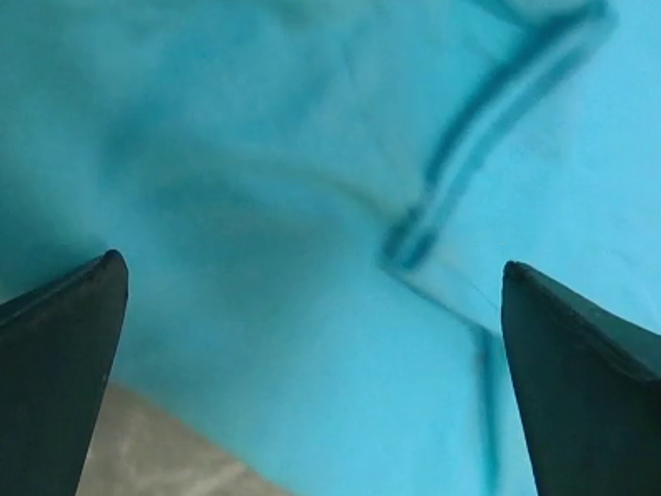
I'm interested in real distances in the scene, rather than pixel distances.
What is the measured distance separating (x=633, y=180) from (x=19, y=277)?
0.268m

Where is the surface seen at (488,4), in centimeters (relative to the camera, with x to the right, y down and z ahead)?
(5.1, -7.9, 20.4)

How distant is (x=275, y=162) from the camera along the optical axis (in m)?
0.180

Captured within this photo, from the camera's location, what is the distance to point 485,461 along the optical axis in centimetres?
32.7

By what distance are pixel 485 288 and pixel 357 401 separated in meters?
0.067

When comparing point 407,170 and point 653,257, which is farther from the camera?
point 653,257

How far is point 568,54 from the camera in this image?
0.756 ft

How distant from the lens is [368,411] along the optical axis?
0.262 meters

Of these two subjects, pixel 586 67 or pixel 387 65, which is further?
pixel 586 67

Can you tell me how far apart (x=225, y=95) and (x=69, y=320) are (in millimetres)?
71

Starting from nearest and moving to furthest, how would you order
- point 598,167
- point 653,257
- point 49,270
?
point 49,270 → point 598,167 → point 653,257

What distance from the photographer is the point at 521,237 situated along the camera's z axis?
0.269m

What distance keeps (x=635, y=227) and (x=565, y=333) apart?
0.247 metres

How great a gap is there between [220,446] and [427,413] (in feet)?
0.321

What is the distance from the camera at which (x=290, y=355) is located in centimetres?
22.2

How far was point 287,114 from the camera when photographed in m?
0.176

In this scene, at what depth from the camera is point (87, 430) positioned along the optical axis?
5.19 inches

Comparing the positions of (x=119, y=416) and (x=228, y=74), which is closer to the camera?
(x=228, y=74)

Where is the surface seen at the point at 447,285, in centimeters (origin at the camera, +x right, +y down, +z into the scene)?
(4.4, 1.4, 24.7)

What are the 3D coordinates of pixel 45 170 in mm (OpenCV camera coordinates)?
(-63, -17, 145)

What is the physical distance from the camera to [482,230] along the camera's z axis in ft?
0.810

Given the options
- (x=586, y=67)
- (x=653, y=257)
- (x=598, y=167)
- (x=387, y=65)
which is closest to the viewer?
(x=387, y=65)

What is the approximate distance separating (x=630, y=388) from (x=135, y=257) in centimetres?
12.5
